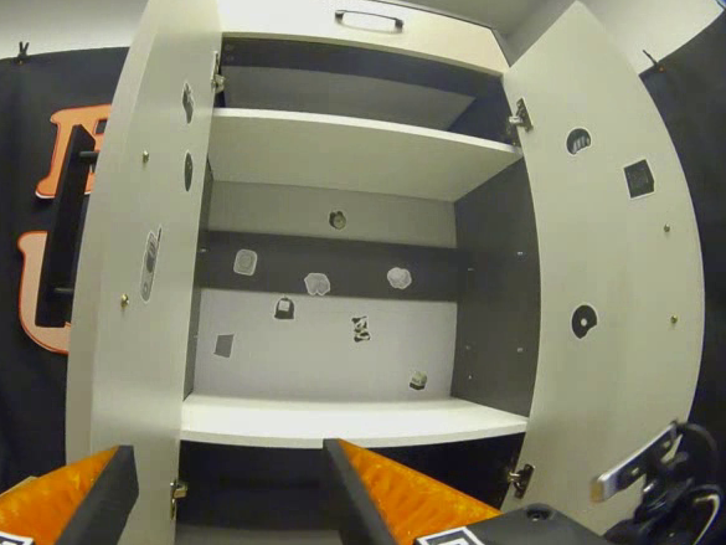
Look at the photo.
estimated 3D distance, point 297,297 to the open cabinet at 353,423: 31.4 centimetres.
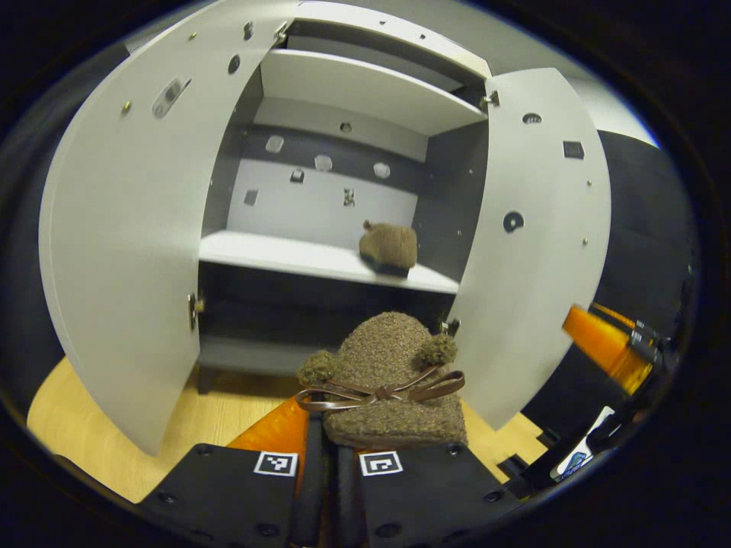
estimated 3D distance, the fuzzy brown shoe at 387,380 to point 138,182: 22.8 centimetres.
